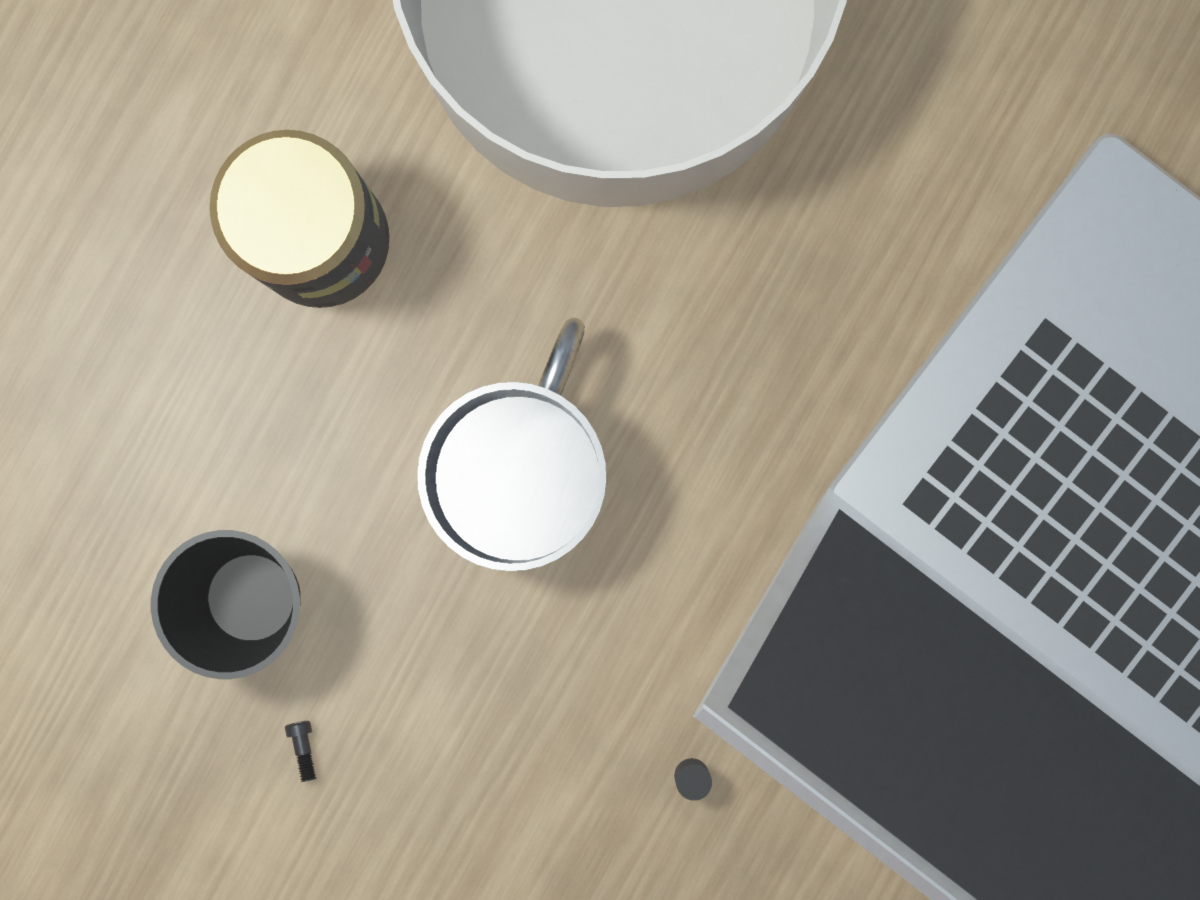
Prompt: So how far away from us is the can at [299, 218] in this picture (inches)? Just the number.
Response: 37.6

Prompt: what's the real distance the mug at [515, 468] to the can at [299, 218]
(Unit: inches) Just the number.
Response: 7.1

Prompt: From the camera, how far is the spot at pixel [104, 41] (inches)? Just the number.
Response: 42.5

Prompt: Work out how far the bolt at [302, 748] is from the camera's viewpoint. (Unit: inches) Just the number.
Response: 41.8

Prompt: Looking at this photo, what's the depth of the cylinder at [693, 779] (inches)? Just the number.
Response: 41.1

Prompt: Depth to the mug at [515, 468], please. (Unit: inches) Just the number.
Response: 42.1

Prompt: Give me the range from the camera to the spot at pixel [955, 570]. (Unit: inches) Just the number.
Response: 41.8

